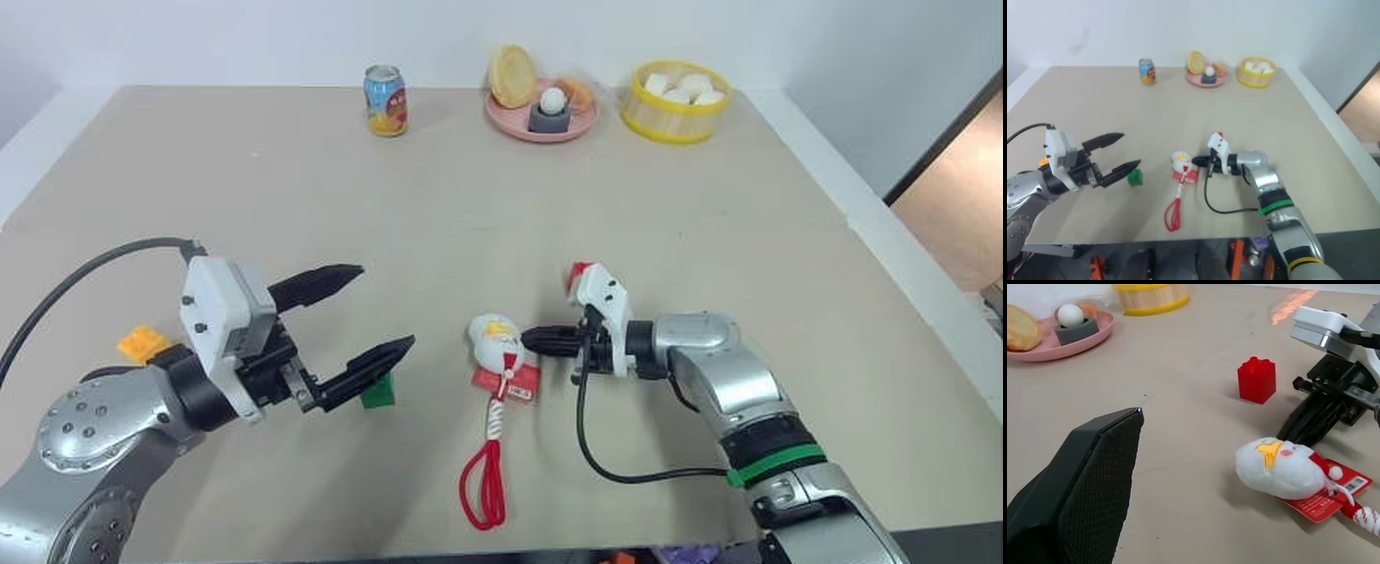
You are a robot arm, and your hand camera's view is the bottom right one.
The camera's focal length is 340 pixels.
- I'm about to grab the red cube at pixel [1255, 379]. How wide is it, in mm? Reply in plain English.
- I'd put it at 43mm.
